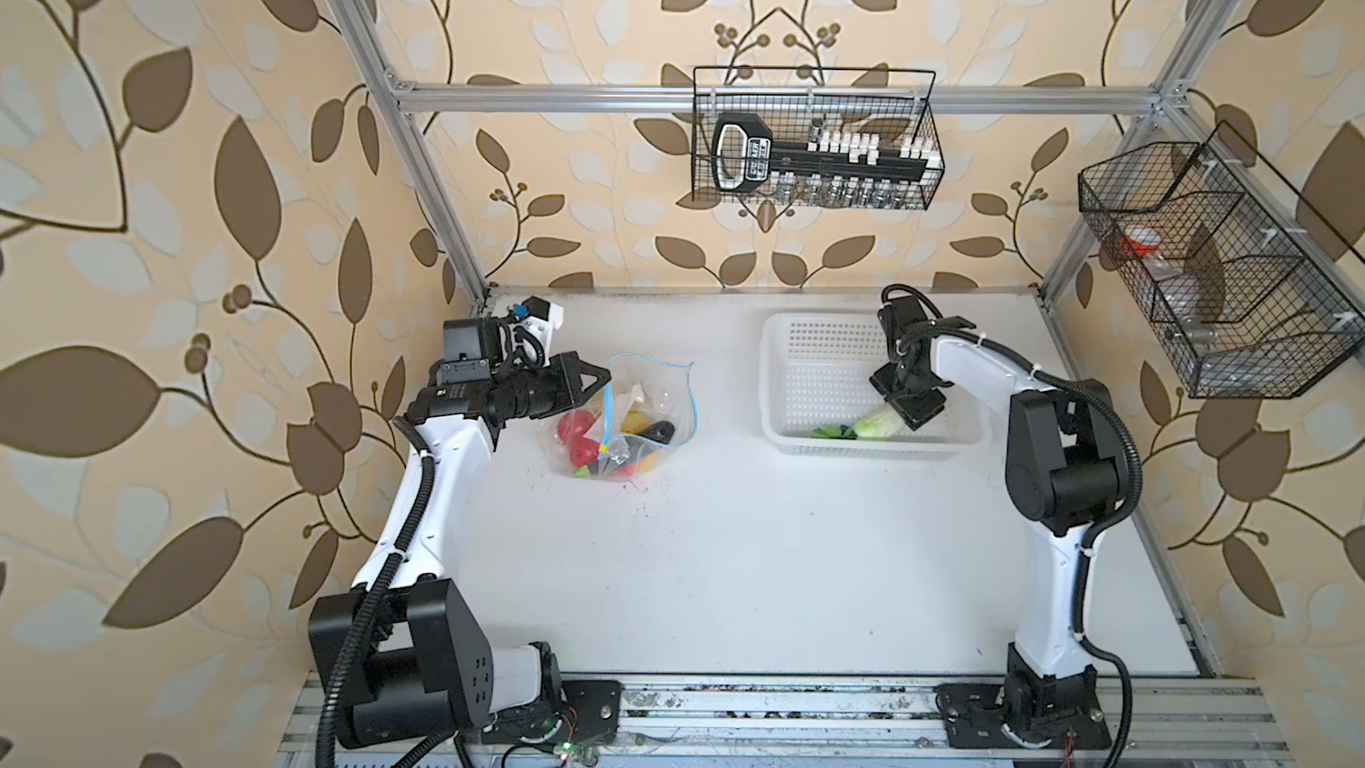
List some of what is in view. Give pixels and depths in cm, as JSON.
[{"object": "red capped clear bottle", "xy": [1143, 240], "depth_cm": 81.8}, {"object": "aluminium base rail", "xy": [666, 735], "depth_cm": 73.8}]
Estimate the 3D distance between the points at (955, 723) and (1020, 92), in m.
0.901
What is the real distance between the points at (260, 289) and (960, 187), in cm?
104.9
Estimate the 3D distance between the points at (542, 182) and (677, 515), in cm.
62.3
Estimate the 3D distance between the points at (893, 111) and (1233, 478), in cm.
71.8
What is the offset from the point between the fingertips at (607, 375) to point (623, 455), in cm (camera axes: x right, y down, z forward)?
1.8, 11.1, 1.9
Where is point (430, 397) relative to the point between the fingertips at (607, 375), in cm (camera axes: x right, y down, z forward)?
-12.8, 1.2, -22.7
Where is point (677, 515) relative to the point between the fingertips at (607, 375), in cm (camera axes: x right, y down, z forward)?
8.5, 22.3, 12.1
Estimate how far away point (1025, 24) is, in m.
0.864
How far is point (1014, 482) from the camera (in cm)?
59.5
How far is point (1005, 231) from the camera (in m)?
1.145
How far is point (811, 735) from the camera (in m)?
0.739
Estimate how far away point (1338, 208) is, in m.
0.672
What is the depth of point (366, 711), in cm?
41.9
